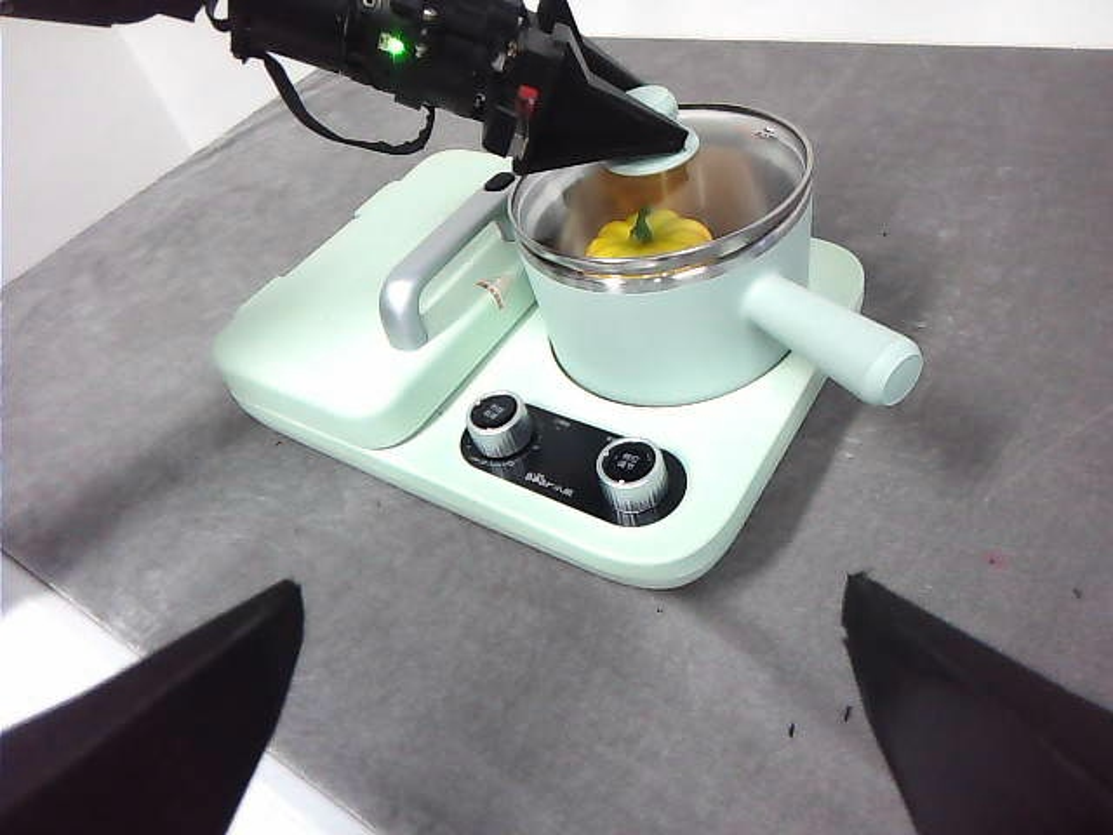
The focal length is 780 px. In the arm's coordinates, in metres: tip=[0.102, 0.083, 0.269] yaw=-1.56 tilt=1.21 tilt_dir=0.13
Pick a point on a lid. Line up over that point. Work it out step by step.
Lid: pixel (738, 164)
Where the gripper would land: below the picture
Gap right in the picture: about 0.062 m
Gap up in the picture: about 0.334 m
Picture right, in the arm's axes = (cos(yaw), sin(yaw)) = (cos(-1.56), sin(-1.56)) = (0.011, -1.000)
Picture up, in the arm's axes = (-sin(yaw), cos(yaw)) = (1.000, 0.011)
Move = gap right * picture right + gap up * picture up = 0.062 * (0.011, -1.000) + 0.334 * (1.000, 0.011) = (0.335, -0.058) m
Target = tip + move = (0.102, 0.083) + (0.335, -0.058) = (0.437, 0.025) m
Length of the move = sqrt(0.335^2 + (-0.058)^2) = 0.340 m
Lined up before the move (within 0.02 m)? 0.340 >= 0.02, so no
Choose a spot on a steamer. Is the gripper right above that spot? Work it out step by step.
Steamer: pixel (672, 331)
Where the gripper would land: below the picture
Gap right in the picture: about 0.013 m
Gap up in the picture: about 0.238 m
Picture right, in the arm's axes = (cos(yaw), sin(yaw)) = (cos(-1.56), sin(-1.56)) = (0.011, -1.000)
Picture up, in the arm's axes = (-sin(yaw), cos(yaw)) = (1.000, 0.011)
Move = gap right * picture right + gap up * picture up = 0.013 * (0.011, -1.000) + 0.238 * (1.000, 0.011) = (0.238, -0.010) m
Target = tip + move = (0.102, 0.083) + (0.238, -0.010) = (0.340, 0.073) m
Length of the move = sqrt(0.238^2 + (-0.010)^2) = 0.238 m
Lined up (within 0.02 m)? 0.238 >= 0.02, so no
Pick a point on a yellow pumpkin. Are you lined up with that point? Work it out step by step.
Yellow pumpkin: pixel (649, 235)
Where the gripper would land: below the picture
Gap right in the picture: about 0.007 m
Gap up in the picture: about 0.324 m
Picture right, in the arm's axes = (cos(yaw), sin(yaw)) = (cos(-1.56), sin(-1.56)) = (0.011, -1.000)
Picture up, in the arm's axes = (-sin(yaw), cos(yaw)) = (1.000, 0.011)
Move = gap right * picture right + gap up * picture up = 0.007 * (0.011, -1.000) + 0.324 * (1.000, 0.011) = (0.324, -0.003) m
Target = tip + move = (0.102, 0.083) + (0.324, -0.003) = (0.426, 0.080) m
Length of the move = sqrt(0.324^2 + (-0.003)^2) = 0.324 m
Lined up (within 0.02 m)? 0.324 >= 0.02, so no
